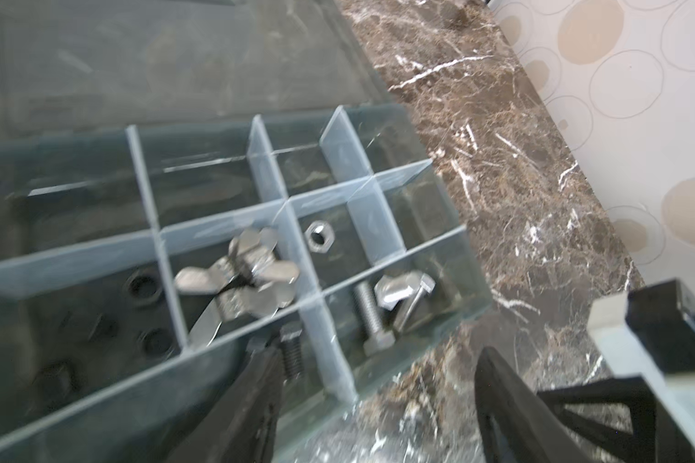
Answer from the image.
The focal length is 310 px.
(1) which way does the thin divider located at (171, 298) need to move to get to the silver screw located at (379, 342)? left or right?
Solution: right
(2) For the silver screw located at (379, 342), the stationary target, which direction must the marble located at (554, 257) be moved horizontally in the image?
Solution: left
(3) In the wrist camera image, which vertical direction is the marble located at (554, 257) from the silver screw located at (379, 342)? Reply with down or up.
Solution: up
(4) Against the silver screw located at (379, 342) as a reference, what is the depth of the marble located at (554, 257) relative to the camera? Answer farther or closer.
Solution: farther
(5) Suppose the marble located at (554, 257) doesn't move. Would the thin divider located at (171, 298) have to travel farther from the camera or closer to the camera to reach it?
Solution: farther
